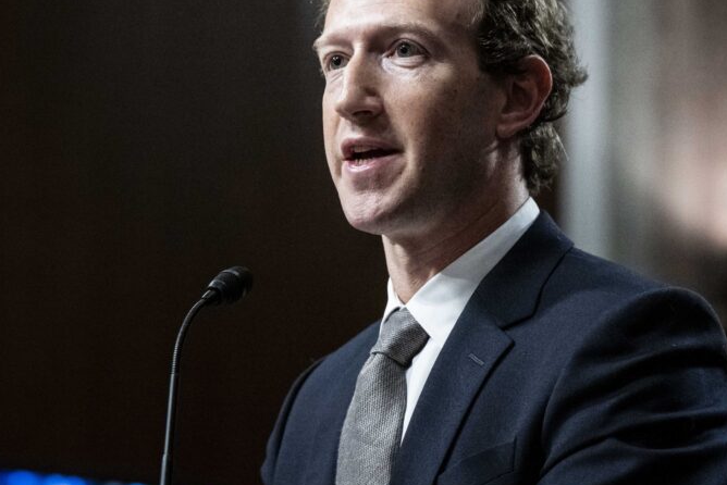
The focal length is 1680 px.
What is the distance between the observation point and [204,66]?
8.12 meters

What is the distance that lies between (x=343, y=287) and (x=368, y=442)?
19.5ft

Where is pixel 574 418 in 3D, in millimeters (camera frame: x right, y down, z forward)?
(265, 221, 2113)

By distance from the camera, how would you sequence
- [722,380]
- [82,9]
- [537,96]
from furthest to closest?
[82,9] → [537,96] → [722,380]

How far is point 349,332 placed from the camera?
8344mm

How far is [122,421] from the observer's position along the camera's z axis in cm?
785

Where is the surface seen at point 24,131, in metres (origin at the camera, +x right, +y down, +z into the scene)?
(-1.56, -0.51, 7.74)

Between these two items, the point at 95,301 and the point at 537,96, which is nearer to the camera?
the point at 537,96

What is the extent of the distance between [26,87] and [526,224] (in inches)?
221

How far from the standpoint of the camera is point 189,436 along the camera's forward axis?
804cm

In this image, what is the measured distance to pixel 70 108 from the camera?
7.86 meters

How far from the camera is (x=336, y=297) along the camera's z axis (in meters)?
8.31

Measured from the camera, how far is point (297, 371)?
8.42m

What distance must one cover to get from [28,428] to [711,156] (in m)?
3.96

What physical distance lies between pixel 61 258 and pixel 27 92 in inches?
30.7

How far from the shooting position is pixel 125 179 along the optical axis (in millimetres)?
7977

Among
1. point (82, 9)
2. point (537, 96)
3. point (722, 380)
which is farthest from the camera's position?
point (82, 9)

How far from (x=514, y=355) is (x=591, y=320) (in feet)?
0.40

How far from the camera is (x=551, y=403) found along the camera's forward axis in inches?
84.2

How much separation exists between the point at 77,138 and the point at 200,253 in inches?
31.3

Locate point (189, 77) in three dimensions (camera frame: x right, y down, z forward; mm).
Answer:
(-836, -794, 8108)

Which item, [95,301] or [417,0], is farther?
[95,301]

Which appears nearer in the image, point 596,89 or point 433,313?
point 433,313
